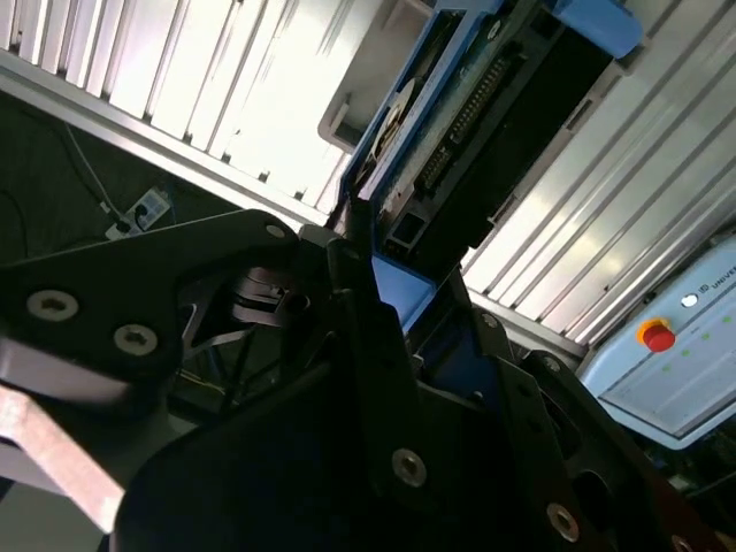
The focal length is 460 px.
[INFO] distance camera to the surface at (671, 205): 47 cm
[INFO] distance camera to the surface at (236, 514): 6 cm
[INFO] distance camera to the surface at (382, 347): 8 cm
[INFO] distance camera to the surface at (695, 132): 44 cm
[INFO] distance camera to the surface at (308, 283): 11 cm
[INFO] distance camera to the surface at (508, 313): 54 cm
